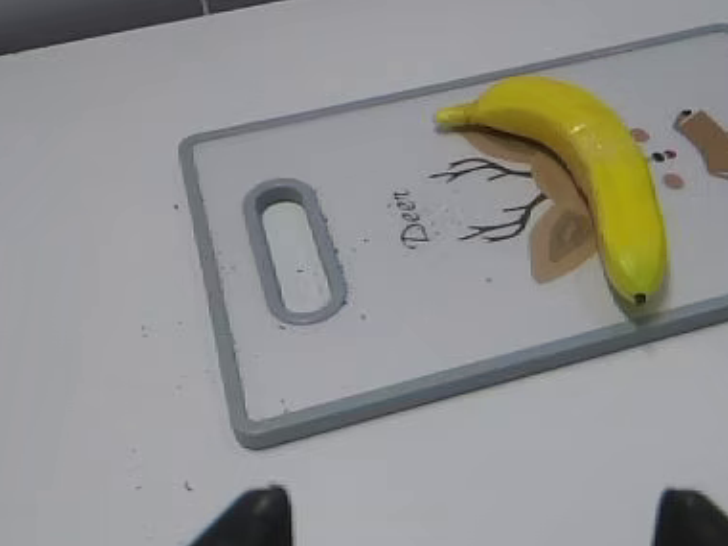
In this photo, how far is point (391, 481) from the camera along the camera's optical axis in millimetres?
402

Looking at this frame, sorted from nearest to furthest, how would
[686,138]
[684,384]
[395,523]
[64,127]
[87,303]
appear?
1. [395,523]
2. [684,384]
3. [87,303]
4. [686,138]
5. [64,127]

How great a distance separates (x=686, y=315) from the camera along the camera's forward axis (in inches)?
17.31

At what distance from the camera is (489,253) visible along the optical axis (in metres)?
0.481

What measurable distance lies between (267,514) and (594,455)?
12.45 inches

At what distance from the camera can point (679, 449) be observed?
0.398 metres

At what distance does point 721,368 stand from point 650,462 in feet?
0.212

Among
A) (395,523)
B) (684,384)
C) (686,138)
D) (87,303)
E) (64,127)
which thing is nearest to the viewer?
(395,523)

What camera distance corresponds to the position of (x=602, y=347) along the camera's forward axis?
436 millimetres

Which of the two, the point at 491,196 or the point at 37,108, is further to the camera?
the point at 37,108

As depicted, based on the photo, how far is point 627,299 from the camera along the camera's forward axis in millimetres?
429

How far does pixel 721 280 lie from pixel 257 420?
0.234 metres

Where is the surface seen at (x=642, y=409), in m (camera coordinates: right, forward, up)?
(0.125, 0.414, -0.061)

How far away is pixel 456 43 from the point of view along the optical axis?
0.628m

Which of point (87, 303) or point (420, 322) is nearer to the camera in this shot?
point (420, 322)

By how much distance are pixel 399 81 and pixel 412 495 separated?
0.979 ft

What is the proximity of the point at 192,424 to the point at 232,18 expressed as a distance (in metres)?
0.341

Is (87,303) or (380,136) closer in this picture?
(87,303)

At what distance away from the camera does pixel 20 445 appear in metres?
0.433

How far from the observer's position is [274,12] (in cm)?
67.1

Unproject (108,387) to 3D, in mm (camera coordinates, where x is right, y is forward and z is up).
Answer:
(-118, 451, -54)

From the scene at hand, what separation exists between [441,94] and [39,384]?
28.3 centimetres

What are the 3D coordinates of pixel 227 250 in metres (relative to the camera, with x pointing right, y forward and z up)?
(-0.071, 0.502, 0.012)
